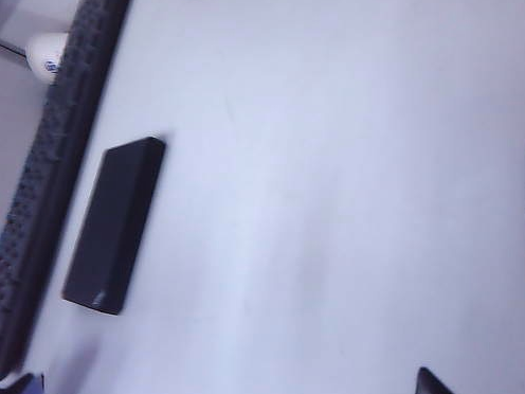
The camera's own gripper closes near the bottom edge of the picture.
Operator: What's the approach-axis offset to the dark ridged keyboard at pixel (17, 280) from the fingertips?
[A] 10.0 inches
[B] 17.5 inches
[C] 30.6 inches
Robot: A
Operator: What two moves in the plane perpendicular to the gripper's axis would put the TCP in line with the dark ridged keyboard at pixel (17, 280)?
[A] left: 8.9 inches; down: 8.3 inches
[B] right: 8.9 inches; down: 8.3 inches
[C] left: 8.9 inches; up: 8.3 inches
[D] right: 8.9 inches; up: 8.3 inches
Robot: A
